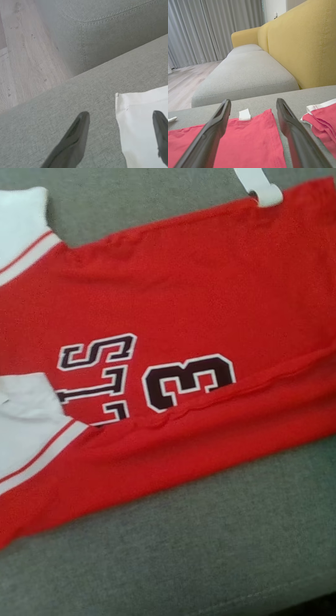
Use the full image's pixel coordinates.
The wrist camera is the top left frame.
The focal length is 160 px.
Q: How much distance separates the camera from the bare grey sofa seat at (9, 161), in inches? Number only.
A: 6.5
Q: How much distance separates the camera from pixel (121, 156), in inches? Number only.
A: 5.0
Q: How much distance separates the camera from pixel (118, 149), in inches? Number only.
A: 5.2
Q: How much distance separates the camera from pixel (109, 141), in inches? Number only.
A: 5.5
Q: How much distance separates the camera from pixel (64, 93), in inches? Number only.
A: 8.1
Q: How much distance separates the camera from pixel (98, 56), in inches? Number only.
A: 14.2
